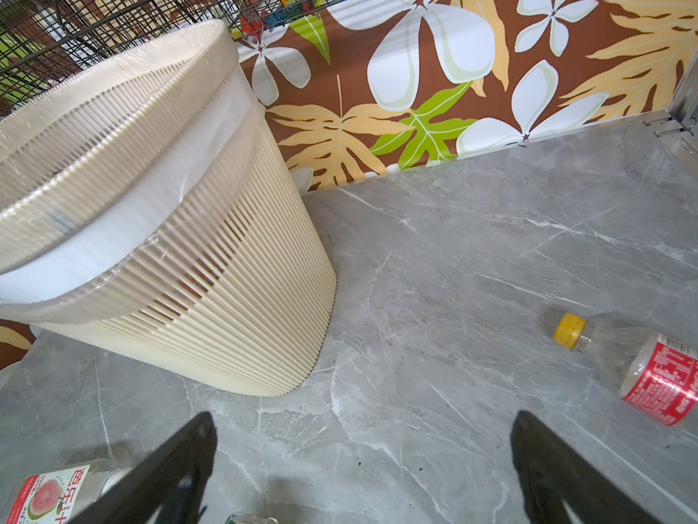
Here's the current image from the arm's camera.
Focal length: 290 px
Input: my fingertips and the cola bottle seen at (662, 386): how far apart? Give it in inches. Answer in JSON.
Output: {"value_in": 10}
